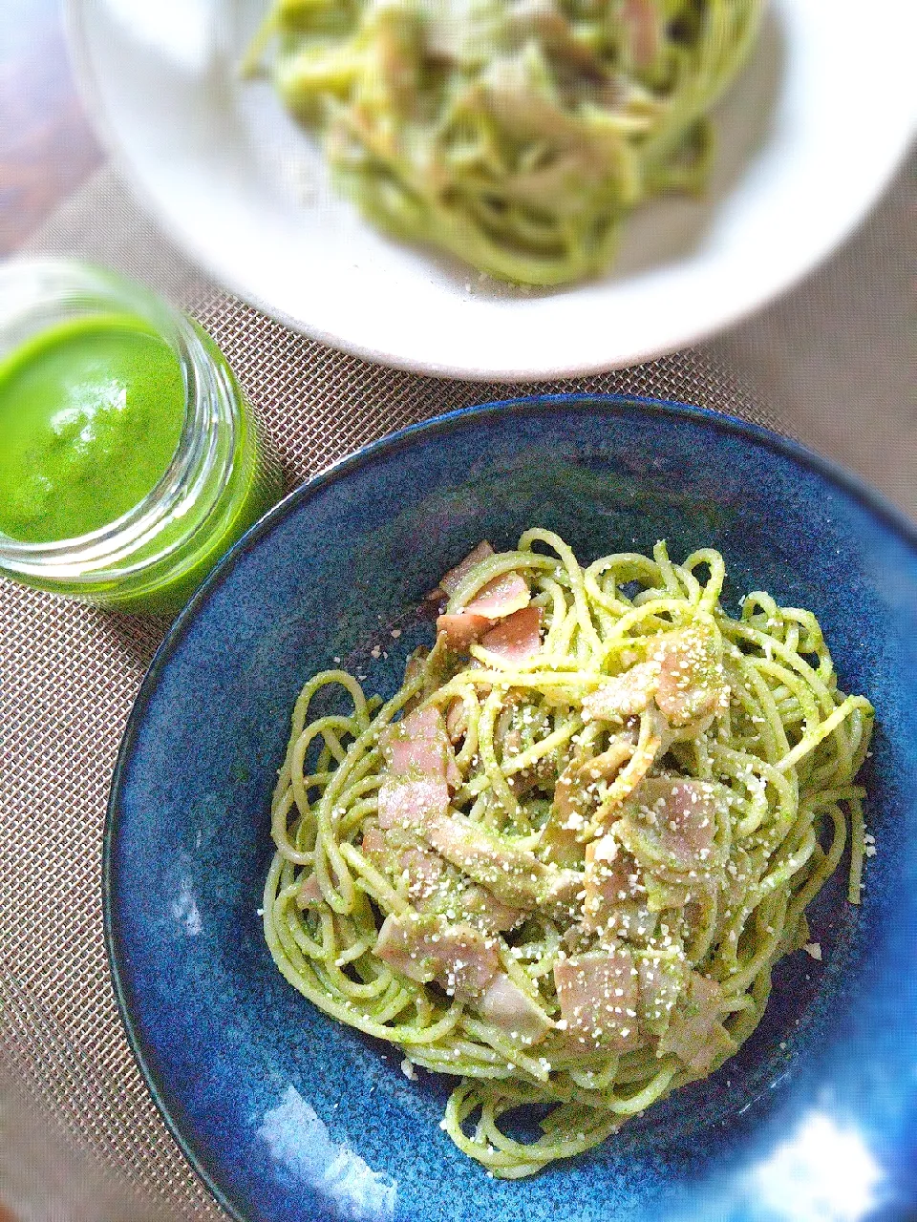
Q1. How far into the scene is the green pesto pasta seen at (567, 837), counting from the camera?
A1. 0.449 meters

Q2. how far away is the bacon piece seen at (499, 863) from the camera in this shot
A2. 0.444 meters

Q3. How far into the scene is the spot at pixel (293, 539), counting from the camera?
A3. 0.464 meters

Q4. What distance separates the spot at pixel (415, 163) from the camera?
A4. 0.303 meters

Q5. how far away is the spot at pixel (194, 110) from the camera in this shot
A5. 0.321 meters

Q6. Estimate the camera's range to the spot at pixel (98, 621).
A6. 0.500 meters

